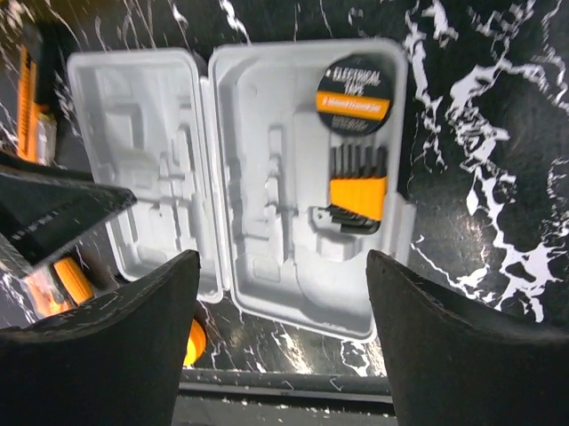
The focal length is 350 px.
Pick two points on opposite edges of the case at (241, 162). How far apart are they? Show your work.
Physical span ≈ 21.9 cm
Opposite edges: (236, 46), (249, 312)
Span in pixels = √((249 − 236)² + (312 − 46)²) = 266 px
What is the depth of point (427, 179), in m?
0.218
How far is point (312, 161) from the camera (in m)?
0.243
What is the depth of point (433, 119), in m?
0.203
